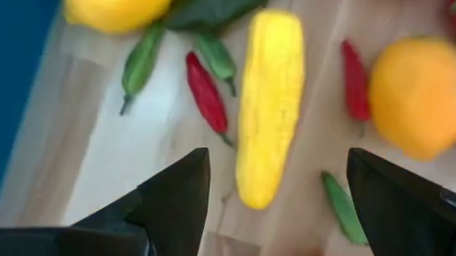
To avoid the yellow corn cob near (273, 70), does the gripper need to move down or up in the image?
Down.
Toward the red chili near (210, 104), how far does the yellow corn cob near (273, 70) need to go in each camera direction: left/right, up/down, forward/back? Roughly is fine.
Left by 38 mm / down by 19 mm / forward by 23 mm.
